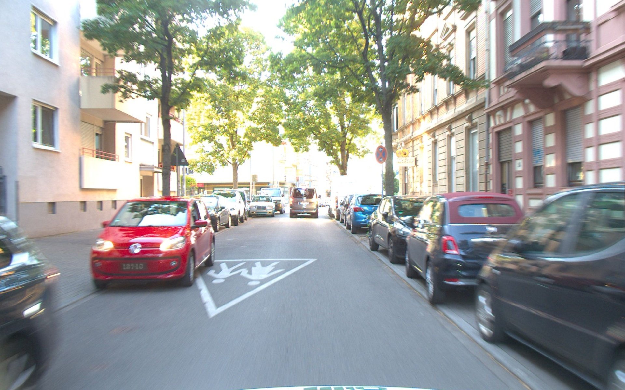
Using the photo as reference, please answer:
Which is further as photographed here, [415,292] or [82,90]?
[82,90]

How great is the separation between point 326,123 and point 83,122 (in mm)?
15904

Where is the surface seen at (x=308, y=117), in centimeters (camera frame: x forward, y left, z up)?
(3529, 59, 478)

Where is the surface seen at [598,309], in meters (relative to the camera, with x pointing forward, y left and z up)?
(3.54, -1.89, -0.76)

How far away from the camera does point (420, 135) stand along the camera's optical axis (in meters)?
29.0

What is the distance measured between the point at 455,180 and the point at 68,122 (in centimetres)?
1564

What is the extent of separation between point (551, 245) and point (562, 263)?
0.41m

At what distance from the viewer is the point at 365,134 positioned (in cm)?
3739

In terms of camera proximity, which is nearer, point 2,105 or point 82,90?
point 2,105

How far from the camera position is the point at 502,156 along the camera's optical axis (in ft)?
59.2

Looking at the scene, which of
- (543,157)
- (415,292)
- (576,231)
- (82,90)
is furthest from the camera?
(82,90)

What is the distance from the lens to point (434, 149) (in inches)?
1068

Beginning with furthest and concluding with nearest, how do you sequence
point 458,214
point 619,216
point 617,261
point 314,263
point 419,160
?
1. point 419,160
2. point 314,263
3. point 458,214
4. point 619,216
5. point 617,261

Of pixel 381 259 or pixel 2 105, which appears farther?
pixel 2 105

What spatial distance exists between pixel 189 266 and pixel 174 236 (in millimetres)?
540

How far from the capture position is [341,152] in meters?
36.5

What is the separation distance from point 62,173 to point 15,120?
3075 mm

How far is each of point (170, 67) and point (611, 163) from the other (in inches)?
499

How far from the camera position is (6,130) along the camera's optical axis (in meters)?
15.1

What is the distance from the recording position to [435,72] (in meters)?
14.8

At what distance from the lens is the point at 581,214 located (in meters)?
3.99

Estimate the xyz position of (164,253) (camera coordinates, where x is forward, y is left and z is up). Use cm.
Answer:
(836, 243, -95)

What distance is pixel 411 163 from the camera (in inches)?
1209
